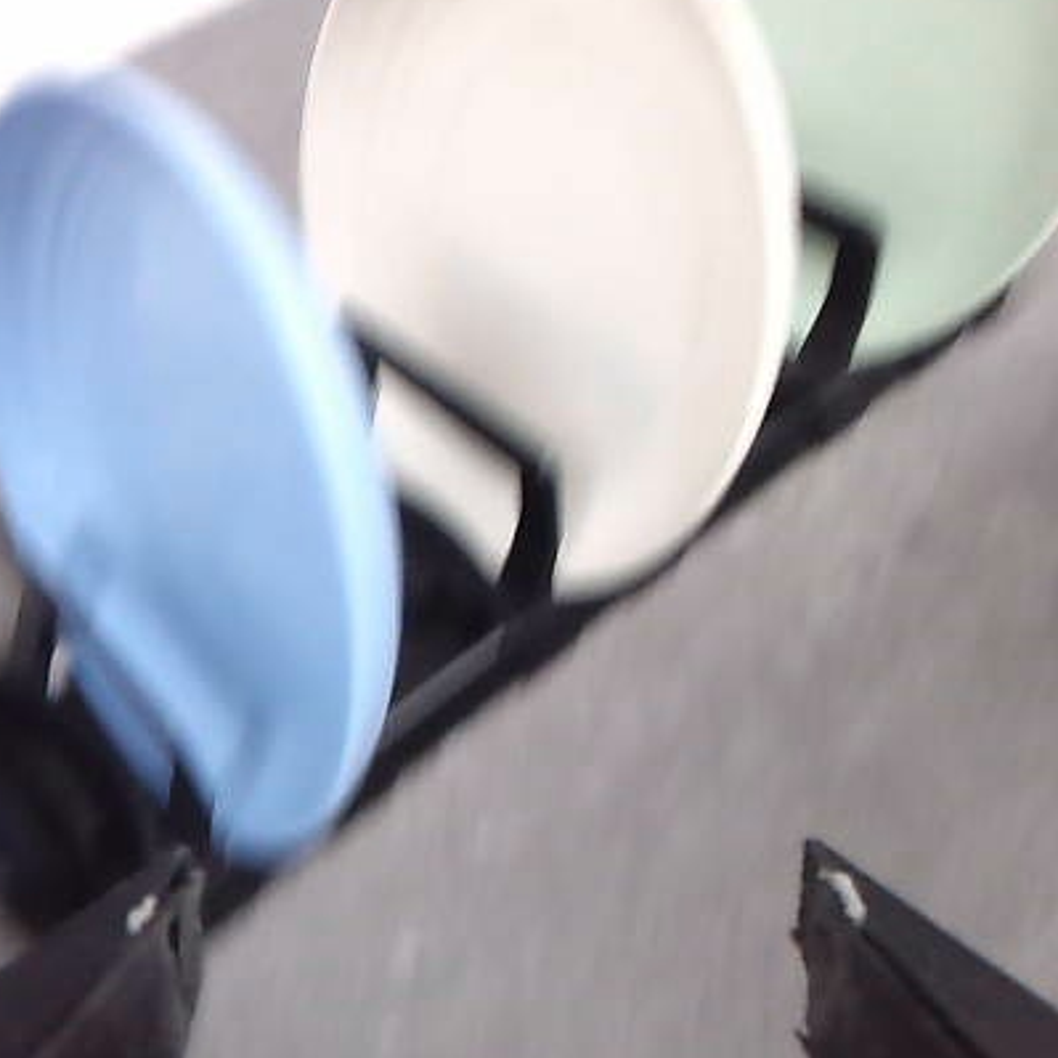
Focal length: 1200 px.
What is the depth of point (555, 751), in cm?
38.2
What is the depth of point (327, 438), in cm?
24.6
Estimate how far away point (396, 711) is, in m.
0.373
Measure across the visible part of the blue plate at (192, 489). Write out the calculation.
True size ≈ 19.5 cm
Opposite edges: (91, 77), (285, 854)
Size in the image = √((285 - 91)² + (854 - 77)²) = 801 px
